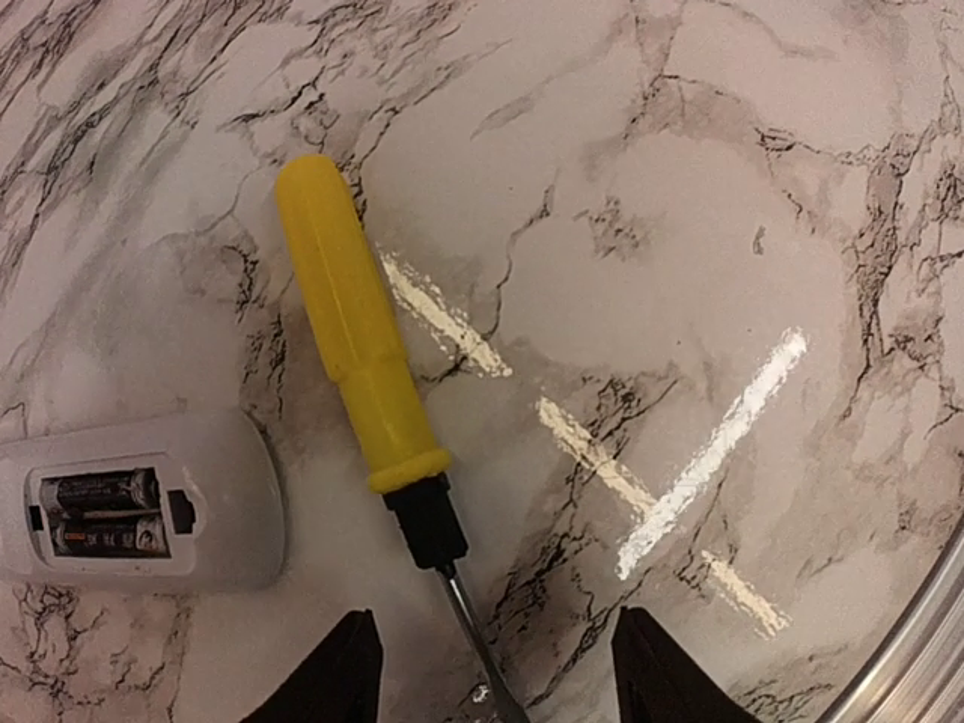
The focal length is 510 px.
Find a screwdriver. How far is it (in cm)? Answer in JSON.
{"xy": [336, 271], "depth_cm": 10.3}
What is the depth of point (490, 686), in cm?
10.6
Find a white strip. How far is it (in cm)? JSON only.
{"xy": [744, 410], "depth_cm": 11.6}
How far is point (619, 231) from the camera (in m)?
0.119
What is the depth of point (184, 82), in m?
0.126
